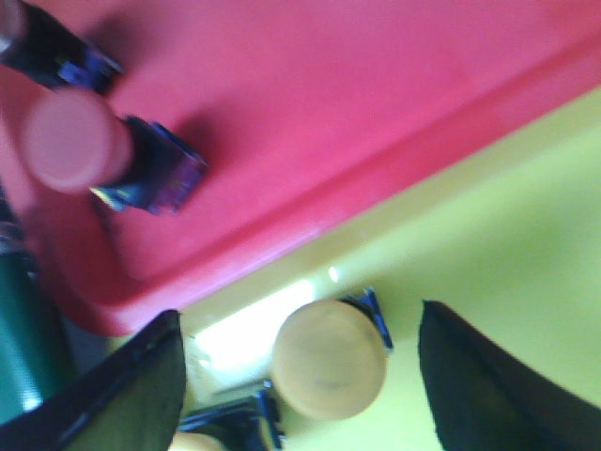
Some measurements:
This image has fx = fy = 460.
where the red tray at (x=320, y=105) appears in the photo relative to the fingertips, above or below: above
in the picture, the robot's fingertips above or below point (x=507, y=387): above
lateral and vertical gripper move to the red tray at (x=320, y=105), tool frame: right 0.3 inches and up 1.6 inches
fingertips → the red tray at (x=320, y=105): 5.7 inches
